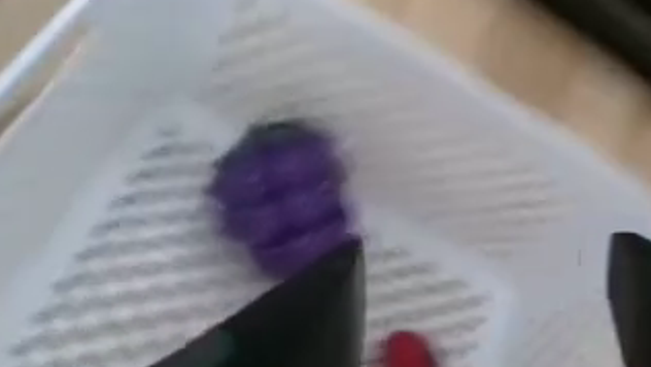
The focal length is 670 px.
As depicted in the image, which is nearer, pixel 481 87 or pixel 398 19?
pixel 481 87

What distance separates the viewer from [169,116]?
260mm

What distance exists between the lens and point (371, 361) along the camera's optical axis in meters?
0.250

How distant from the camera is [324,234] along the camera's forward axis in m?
0.224

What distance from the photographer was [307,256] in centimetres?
22.5

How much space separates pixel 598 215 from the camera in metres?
0.232

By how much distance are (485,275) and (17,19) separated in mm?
208

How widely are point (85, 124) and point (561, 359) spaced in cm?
17.8

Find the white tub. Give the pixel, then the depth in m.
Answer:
[139, 236], 0.241 m

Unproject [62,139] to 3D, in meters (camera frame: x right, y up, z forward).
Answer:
(-0.074, 0.013, 0.203)

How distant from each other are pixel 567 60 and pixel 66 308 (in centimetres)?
27.7

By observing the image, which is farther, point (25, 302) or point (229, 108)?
point (229, 108)

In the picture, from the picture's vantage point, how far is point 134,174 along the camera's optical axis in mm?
249

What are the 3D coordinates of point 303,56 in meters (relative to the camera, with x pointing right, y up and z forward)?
(-0.006, 0.043, 0.226)

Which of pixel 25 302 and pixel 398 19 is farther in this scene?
pixel 398 19

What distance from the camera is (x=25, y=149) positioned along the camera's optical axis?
0.605ft

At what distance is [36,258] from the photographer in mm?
225

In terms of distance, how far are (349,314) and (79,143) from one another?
0.151 meters
